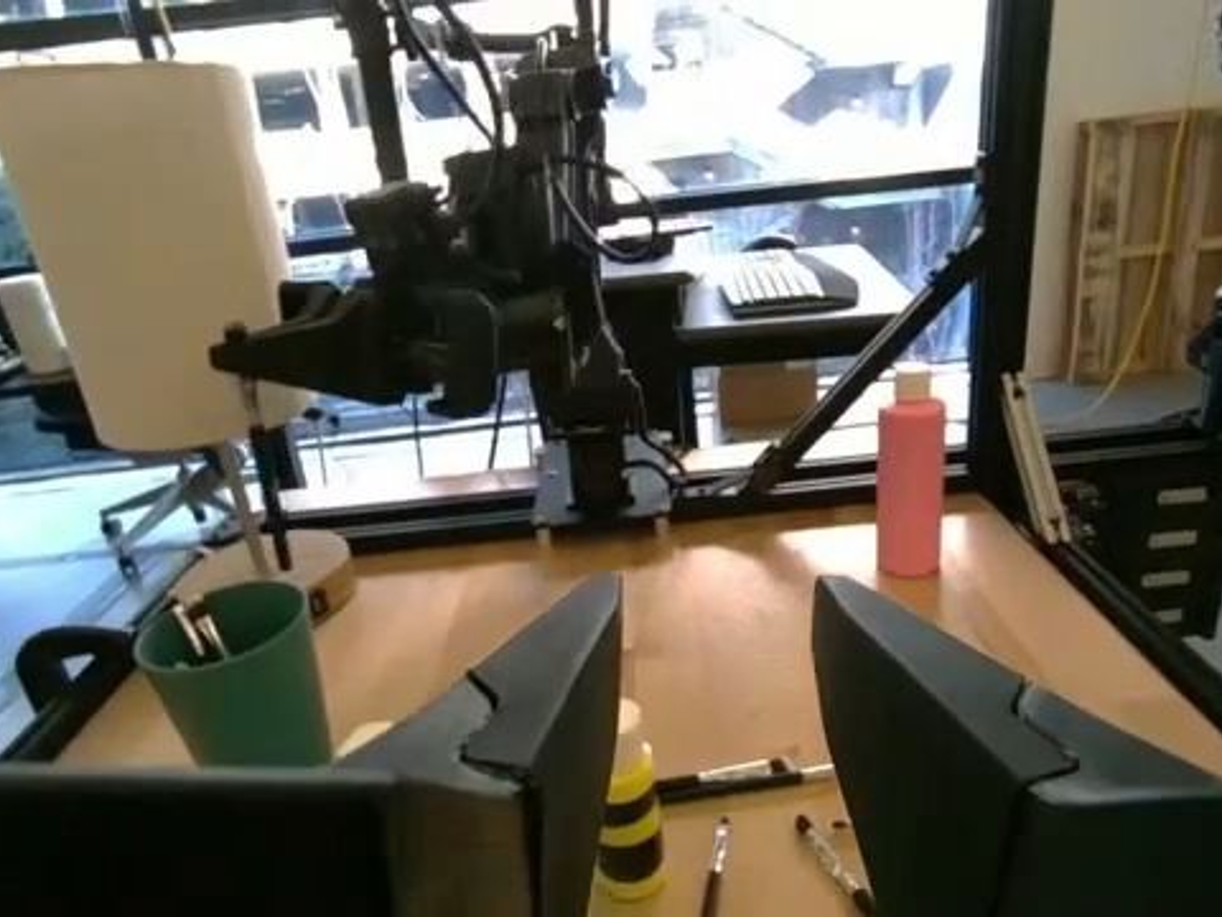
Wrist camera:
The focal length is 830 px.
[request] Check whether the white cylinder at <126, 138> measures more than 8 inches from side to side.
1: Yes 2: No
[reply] 2: No
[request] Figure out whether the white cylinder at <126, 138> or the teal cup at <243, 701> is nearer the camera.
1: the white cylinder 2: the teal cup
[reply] 2: the teal cup
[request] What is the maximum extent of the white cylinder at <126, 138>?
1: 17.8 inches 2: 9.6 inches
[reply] 2: 9.6 inches
